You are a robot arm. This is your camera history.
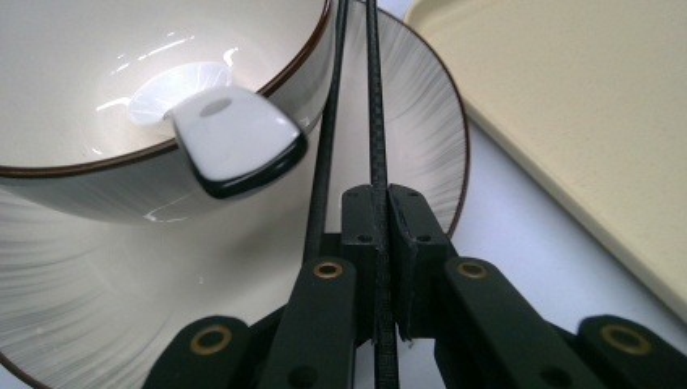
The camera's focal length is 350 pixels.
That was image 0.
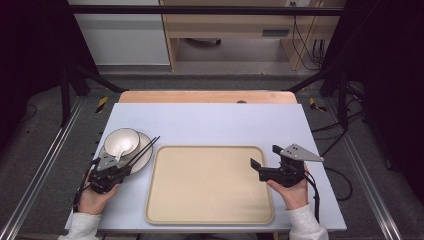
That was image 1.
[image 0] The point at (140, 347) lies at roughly 112 mm from the camera.
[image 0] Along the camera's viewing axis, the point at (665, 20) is 181 mm out.
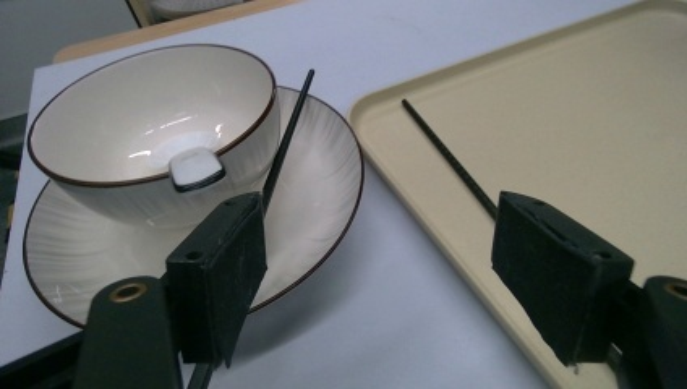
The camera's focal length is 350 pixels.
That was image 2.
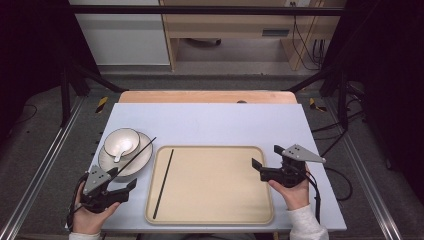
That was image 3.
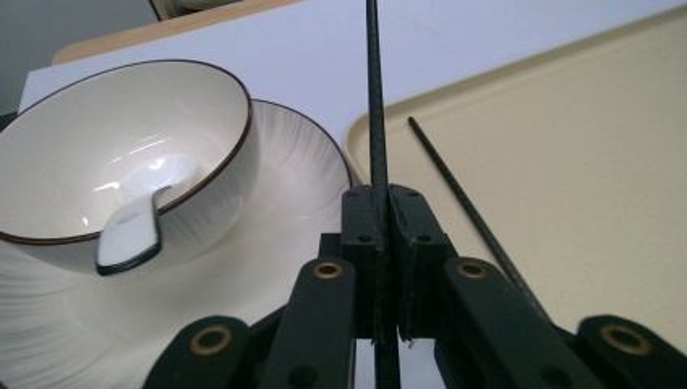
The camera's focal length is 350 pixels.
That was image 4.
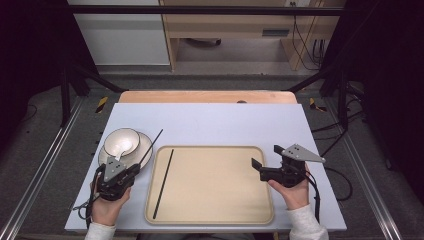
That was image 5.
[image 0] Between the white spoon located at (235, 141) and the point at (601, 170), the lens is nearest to the white spoon located at (235, 141).
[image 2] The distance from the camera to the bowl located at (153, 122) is 211 mm.
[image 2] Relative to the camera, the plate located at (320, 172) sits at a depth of 222 mm.
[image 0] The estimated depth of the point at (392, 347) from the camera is 78 mm.
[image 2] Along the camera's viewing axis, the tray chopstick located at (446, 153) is 234 mm out.
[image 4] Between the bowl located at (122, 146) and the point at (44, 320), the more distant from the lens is the bowl located at (122, 146).
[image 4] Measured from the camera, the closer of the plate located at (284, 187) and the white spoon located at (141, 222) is the white spoon.
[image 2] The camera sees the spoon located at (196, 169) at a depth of 119 mm.
